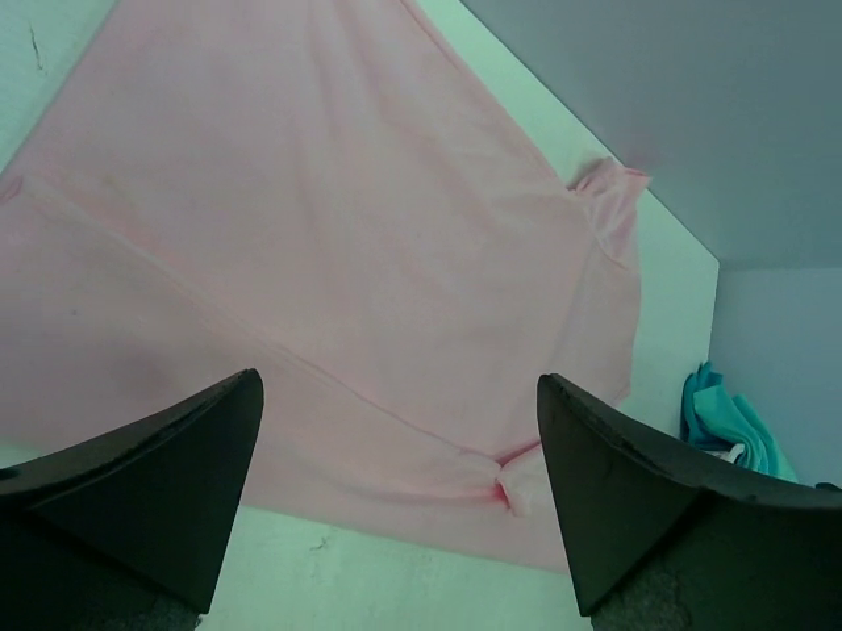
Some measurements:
Fingertips to the pink cloth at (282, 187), what's the distance? Report lengths in cm. Answer: Something like 19.0cm.
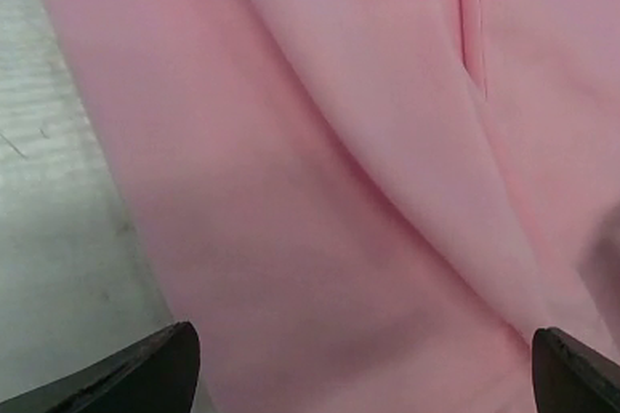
Fingertips to the pink cloth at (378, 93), what's the distance? Report lengths in cm. Answer: Something like 8.8cm.
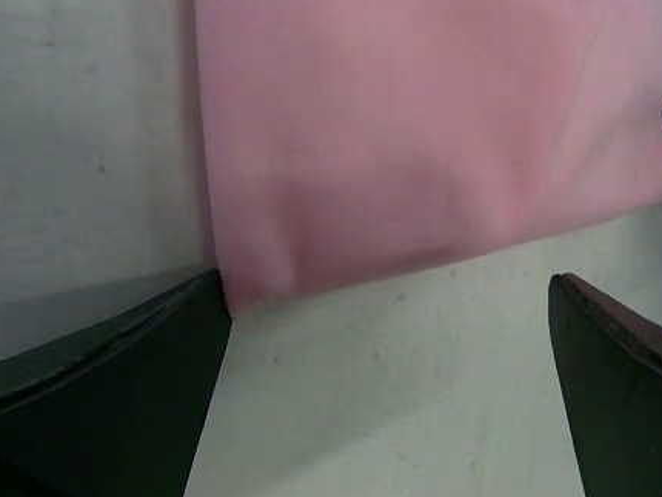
Fingertips to the pink cloth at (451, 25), what's the distance? Report lengths in cm. Answer: Something like 7.6cm.
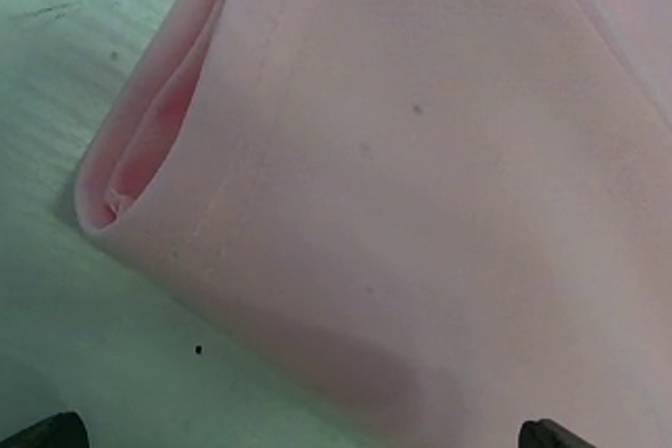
Fingertips to the pink cloth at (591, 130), what's the distance? Report lengths in cm. Answer: Something like 9.3cm.
